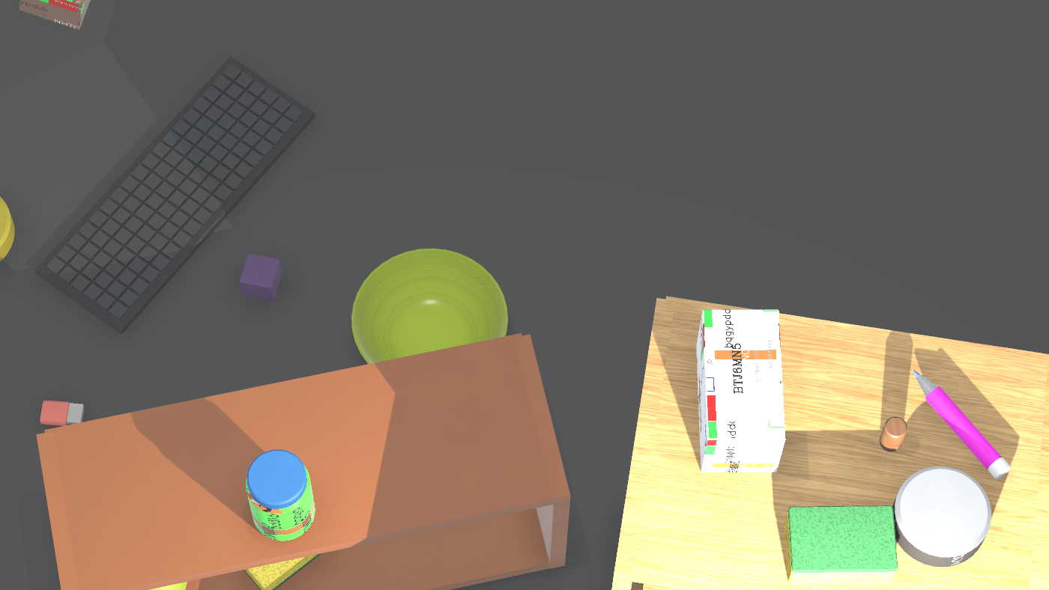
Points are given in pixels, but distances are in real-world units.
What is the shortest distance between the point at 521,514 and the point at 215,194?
0.538 metres

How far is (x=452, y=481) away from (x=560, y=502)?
0.372 ft

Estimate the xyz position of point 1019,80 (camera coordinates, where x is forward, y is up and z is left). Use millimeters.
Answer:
(3123, 261, -601)

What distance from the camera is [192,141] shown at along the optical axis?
10.021 ft

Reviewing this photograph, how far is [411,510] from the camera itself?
2.645 m

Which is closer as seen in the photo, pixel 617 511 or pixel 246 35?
pixel 617 511

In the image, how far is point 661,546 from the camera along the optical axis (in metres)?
2.277

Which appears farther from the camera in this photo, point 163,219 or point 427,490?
point 163,219

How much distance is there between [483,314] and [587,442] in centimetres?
19.3

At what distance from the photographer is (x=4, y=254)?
299.9cm

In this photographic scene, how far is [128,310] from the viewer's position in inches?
116.66

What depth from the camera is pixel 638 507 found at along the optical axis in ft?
7.519

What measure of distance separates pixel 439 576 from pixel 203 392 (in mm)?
355

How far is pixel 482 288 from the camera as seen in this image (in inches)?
116.45

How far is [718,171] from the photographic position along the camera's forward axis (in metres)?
3.065

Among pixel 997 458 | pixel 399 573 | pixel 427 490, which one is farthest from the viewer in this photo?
pixel 399 573

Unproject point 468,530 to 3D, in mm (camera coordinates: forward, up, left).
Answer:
(2850, -261, 62)
